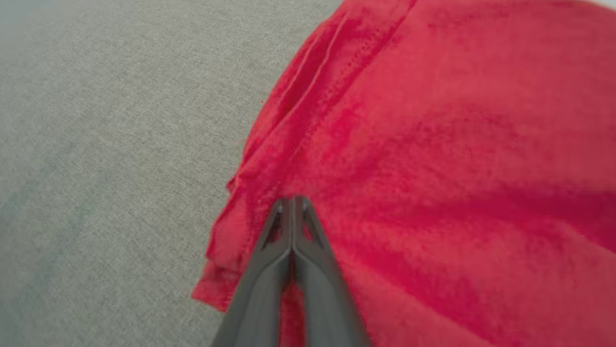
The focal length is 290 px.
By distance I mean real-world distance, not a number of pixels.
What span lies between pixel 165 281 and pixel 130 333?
0.026 metres

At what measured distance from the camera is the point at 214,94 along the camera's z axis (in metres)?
0.180

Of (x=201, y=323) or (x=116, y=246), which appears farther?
(x=116, y=246)

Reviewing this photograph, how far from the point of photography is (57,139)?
182 mm

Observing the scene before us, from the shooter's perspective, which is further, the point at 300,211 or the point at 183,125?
the point at 183,125

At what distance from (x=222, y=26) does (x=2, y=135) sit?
189 millimetres

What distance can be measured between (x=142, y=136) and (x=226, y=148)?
5.9 centimetres

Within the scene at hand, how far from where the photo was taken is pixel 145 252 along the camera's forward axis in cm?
13.5

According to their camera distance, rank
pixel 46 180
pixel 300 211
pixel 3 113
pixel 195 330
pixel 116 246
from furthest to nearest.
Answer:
pixel 3 113 > pixel 46 180 > pixel 116 246 > pixel 195 330 > pixel 300 211

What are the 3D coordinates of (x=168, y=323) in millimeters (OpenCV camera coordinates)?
(-61, 65, 119)

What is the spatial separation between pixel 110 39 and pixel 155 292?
22.5 cm

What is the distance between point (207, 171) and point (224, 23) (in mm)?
136

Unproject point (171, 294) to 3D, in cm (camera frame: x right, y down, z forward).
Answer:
(-6.1, 5.4, 12.4)

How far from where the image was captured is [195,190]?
146 mm

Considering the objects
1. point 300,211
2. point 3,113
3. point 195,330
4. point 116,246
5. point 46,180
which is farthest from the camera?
point 3,113

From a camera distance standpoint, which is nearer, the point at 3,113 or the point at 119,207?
the point at 119,207

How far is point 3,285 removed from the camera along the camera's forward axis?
0.463ft

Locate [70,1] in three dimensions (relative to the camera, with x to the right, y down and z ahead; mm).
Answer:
(-271, -198, 304)

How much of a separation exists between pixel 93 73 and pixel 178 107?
10.0 centimetres

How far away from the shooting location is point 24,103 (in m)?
0.208

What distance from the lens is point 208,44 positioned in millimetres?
209

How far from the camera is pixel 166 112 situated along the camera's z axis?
0.177 meters

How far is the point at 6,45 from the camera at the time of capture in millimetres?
270
